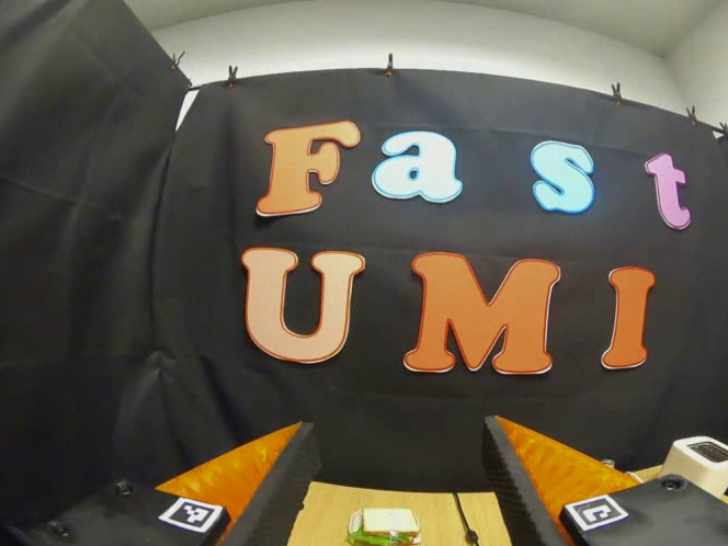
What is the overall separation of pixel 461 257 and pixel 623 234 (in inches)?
16.72

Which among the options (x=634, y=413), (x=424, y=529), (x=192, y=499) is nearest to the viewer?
(x=192, y=499)

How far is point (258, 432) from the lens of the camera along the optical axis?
0.751 meters

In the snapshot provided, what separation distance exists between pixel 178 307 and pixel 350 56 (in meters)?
1.154

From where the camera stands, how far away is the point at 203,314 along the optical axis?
0.816 metres

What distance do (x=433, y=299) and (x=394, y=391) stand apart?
0.241 meters

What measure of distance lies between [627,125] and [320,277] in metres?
1.005

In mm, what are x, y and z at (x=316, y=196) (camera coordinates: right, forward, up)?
(-118, 827, 209)

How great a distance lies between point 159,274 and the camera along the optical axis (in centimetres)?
80.1

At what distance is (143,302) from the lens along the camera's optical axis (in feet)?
2.457

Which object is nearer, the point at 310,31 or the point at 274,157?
the point at 274,157

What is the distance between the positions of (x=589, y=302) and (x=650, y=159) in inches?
20.71

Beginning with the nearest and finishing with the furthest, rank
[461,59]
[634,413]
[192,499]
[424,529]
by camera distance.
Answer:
1. [192,499]
2. [424,529]
3. [634,413]
4. [461,59]

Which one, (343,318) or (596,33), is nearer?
(343,318)

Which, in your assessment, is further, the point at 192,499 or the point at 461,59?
the point at 461,59

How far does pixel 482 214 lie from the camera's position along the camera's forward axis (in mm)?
740

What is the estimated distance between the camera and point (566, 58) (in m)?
1.004

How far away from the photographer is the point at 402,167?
2.654 ft

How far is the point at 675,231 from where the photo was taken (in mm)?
647

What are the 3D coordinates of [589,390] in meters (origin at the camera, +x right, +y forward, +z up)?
(0.527, 0.663, -0.324)

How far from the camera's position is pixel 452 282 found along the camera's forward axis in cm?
71.6

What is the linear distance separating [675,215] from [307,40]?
1509 millimetres

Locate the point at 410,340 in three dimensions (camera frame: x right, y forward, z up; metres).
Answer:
(0.096, 0.718, -0.161)
